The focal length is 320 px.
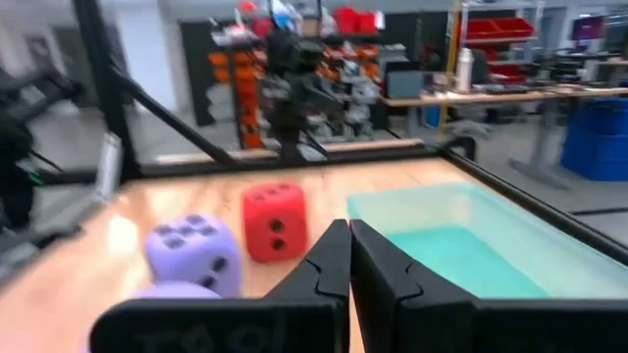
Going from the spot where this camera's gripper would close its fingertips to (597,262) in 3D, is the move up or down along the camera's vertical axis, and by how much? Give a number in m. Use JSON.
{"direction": "down", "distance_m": 0.057}

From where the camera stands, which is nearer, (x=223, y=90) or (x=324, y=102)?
(x=324, y=102)

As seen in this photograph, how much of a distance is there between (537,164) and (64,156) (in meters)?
4.81

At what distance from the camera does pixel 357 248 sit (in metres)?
0.09

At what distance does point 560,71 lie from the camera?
2602 mm

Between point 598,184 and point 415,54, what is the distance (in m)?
2.96

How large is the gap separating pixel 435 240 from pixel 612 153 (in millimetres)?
3074

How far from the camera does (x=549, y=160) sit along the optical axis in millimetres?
3048

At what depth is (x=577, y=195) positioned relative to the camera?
2.39 metres

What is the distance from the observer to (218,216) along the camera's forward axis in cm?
53.0

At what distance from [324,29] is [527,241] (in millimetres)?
2097

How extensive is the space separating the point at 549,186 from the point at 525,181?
6.53 inches

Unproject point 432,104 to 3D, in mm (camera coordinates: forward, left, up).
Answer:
(2183, -801, 513)

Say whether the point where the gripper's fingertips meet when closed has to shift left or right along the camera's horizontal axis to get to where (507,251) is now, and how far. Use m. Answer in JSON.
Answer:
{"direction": "right", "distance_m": 0.226}

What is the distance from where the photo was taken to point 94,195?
0.62 meters

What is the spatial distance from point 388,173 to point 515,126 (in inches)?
177.70

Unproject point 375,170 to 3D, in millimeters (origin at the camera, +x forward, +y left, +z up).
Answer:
(698, -131, 19)

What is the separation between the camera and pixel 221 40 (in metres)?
2.47

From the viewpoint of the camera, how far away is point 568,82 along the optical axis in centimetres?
255.2

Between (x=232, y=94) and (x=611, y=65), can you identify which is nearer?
(x=232, y=94)

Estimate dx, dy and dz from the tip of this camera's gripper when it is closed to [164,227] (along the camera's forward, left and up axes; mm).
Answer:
(226, 170, -33)

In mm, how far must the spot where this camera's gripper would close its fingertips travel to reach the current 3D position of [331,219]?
397

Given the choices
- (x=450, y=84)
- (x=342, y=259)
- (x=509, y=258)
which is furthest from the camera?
(x=450, y=84)

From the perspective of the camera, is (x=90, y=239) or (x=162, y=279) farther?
(x=90, y=239)

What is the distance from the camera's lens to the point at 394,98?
2216 mm

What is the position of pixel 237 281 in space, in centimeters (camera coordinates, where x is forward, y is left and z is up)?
(33.8, 8.3, -10.9)

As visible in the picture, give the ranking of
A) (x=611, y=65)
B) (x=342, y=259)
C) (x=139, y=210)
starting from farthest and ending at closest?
(x=611, y=65), (x=139, y=210), (x=342, y=259)
